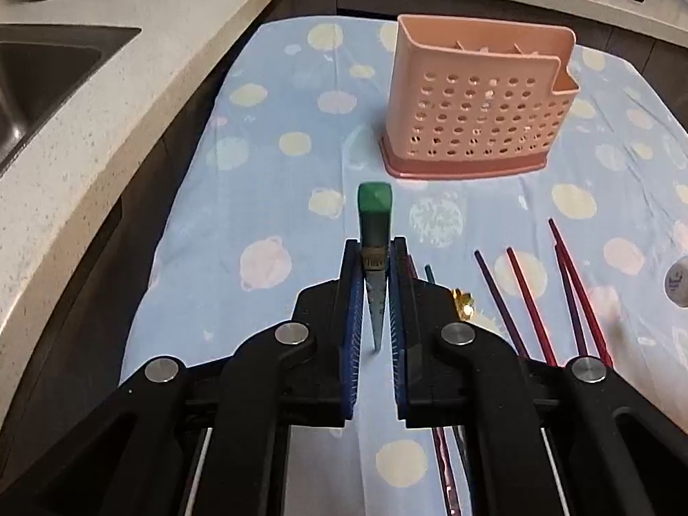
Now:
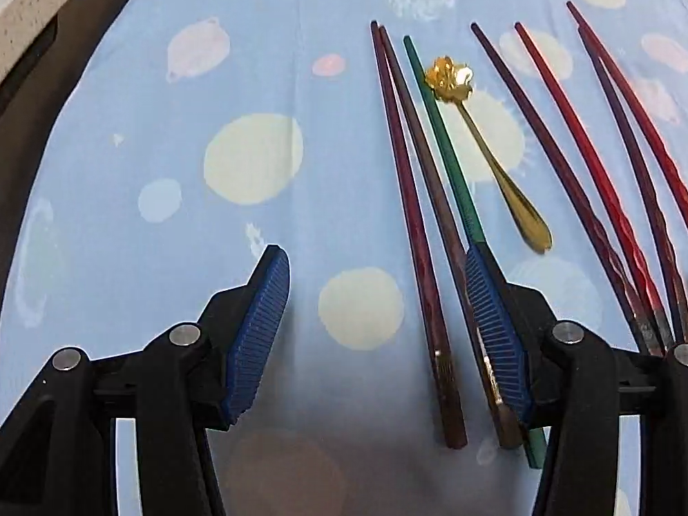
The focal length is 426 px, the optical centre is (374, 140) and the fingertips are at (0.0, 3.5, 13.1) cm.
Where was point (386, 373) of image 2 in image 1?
[416, 501]
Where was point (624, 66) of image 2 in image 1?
[586, 277]
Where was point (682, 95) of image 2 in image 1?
[628, 295]
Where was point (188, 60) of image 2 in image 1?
[258, 273]
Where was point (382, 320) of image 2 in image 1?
[414, 471]
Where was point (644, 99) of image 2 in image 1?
[597, 305]
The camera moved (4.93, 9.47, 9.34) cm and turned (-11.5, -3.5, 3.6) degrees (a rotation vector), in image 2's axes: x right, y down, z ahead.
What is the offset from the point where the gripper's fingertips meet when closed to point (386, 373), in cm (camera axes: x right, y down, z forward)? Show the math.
In image 1: (416, 501)
Lens distortion: too large to triangulate
Depth ≈ 14.4 cm
Right of the camera ≈ 0.5 cm
Down from the camera ≈ 8.8 cm
From the fingertips = (right, down, depth) − fingertips = (0.5, 8.8, 14.4) − (0.0, 3.5, 13.1) = (0.5, 5.3, 1.3) cm
Between the fingers? no
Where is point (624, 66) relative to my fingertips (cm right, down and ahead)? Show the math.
In image 1: (586, 277)
Lens distortion: too large to triangulate
Depth ≈ 25.3 cm
Right of the camera ≈ 17.2 cm
Down from the camera ≈ -5.0 cm
From the fingertips = (right, down, depth) − fingertips = (17.2, -5.0, 25.3) − (0.0, 3.5, 13.1) = (17.2, -8.5, 12.2) cm
Between the fingers? no
